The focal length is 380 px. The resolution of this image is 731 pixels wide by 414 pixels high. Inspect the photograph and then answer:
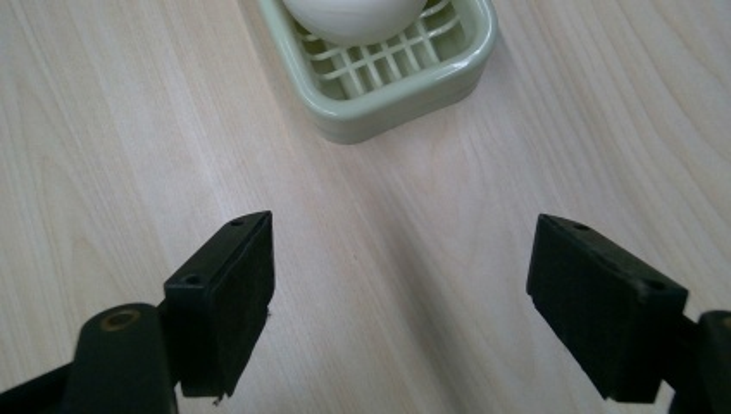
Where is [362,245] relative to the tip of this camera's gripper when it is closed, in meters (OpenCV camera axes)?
(-0.010, 0.009, 0.059)

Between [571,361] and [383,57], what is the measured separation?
0.157m

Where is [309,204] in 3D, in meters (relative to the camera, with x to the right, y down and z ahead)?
(-0.025, -0.002, 0.174)

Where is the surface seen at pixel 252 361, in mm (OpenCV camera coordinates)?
(-51, 70, 170)

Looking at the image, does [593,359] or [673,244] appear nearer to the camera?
[593,359]

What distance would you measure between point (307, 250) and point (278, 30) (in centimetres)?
9.4

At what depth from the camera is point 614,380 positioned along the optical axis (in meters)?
0.069

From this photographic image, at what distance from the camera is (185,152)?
7.03 inches

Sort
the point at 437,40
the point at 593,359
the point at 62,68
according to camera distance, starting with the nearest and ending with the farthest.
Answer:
the point at 593,359
the point at 437,40
the point at 62,68

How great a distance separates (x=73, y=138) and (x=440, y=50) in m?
0.180

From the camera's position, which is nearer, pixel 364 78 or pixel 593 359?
pixel 593 359

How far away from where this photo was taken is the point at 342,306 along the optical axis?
0.170m

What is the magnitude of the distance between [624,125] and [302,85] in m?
0.146

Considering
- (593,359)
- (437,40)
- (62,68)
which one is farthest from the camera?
(62,68)

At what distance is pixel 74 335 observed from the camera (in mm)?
175

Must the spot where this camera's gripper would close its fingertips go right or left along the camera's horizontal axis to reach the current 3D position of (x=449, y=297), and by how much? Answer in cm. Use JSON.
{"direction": "right", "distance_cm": 2.9}

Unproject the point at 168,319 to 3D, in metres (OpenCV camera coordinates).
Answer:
(-0.035, 0.020, 0.066)

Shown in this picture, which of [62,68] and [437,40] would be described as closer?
[437,40]

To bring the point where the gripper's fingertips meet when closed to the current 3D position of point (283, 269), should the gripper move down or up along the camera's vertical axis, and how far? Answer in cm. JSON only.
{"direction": "down", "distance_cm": 2.0}

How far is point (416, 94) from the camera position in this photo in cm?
14.6

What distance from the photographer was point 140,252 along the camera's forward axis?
0.578 ft

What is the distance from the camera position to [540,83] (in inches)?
6.79

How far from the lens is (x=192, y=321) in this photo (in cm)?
6.6

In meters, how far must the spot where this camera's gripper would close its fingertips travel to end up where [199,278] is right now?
0.060

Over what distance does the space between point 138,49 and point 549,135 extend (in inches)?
7.93

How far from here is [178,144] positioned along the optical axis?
0.179 metres

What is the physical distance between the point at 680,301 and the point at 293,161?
14.7 centimetres
